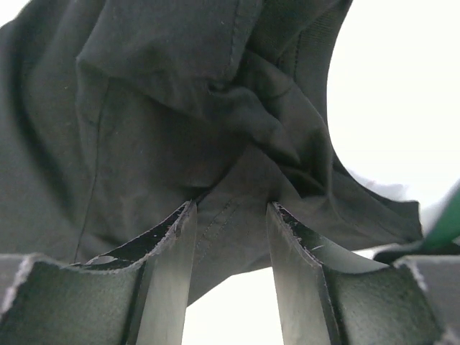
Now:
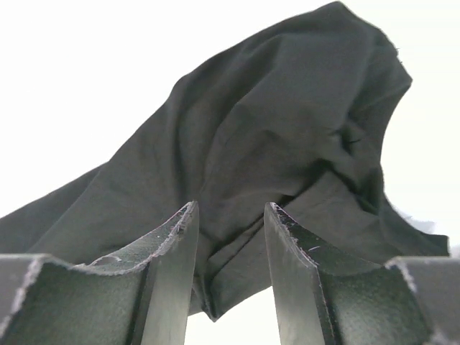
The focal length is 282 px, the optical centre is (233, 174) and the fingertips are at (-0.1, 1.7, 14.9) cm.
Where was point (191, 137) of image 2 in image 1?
[50, 118]
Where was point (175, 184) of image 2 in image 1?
[48, 188]
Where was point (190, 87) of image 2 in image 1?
[16, 42]
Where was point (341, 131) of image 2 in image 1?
[246, 83]
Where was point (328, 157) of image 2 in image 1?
[240, 125]
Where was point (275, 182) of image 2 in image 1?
[180, 170]
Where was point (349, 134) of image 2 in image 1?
[268, 85]
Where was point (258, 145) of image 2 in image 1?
[147, 119]
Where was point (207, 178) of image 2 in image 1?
[93, 174]
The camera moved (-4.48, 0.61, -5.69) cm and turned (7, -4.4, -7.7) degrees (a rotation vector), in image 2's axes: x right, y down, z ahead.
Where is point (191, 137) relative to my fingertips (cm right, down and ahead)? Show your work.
Same point in image 1: (50, 118)
Lens distortion: small
Without the rotation = (50, 118) rotated by (-7, 4.4, 7.7) degrees = (89, 134)
Disparity in x = 89 − 191 = -102 px
Pixels from centre = 89 − 233 = -144 px
Depth = (focal length × move right − pixels from centre × move ahead) / disparity = (282 × (-4.48) − (-144) × (-5.69)) / (-102) = (-1263.36 − 819.36) / (-102) = -2082.72 / (-102) = 20.4 cm
Right of the camera = (x − centre x) × depth / focal length = (191 − 233) × 20.4 / 282 = -3.0 cm
Down from the camera = (y − centre y) × depth / focal length = (137 − 174) × 20.4 / 282 = -2.7 cm
From the fingertips = (right, down, depth) − fingertips = (-3.0, -2.7, 20.4) − (-0.1, 1.7, 14.9) = (-2.9, -4.4, 5.5) cm
Between the fingers? no
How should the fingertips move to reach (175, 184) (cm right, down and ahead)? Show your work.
Same point in image 1: (48, 188)
Lens distortion: small
Without the rotation = (48, 188) rotated by (-7, 4.4, 7.7) degrees = (74, 199)
Disparity in x = 74 − 175 = -101 px
Pixels from centre = 74 − 233 = -159 px
Depth = (focal length × move right − pixels from centre × move ahead) / disparity = (282 × (-4.48) − (-159) × (-5.69)) / (-101) = (-1263.36 − 904.71) / (-101) = -2168.07 / (-101) = 21.5 cm
Right of the camera = (x − centre x) × depth / focal length = (175 − 233) × 21.5 / 282 = -4.4 cm
Down from the camera = (y − centre y) × depth / focal length = (184 − 174) × 21.5 / 282 = 0.8 cm
From the fingertips = (right, down, depth) − fingertips = (-4.4, 0.8, 21.5) − (-0.1, 1.7, 14.9) = (-4.3, -0.9, 6.6) cm
Between the fingers? no
